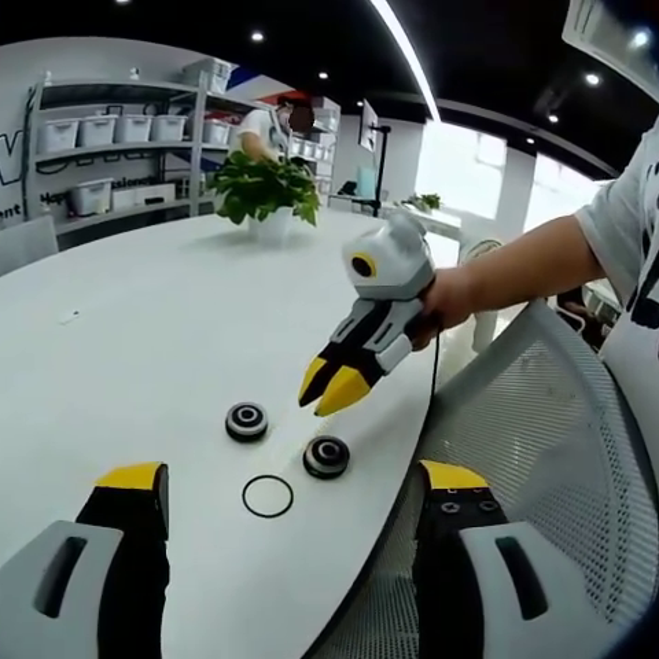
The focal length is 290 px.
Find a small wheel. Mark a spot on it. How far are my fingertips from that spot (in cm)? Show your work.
Where the fingertips would meet: pixel (308, 469), depth ≈ 11.6 cm
Small wheel: pixel (246, 424), depth ≈ 26.9 cm
Ahead = object depth - fingertip depth = 26.9 - 11.6 = 15.3 cm
Right of the fingertips ≈ -5.6 cm
Down from the fingertips ≈ 3.1 cm
Total distance = √(ahead² + right² + down²) = √(15.3² + (-5.6)² + 3.1²) = 16.6 cm
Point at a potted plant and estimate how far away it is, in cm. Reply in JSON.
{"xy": [264, 191], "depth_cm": 79.5}
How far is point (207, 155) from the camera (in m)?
2.654
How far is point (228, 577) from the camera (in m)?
0.155
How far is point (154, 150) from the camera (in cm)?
200.6
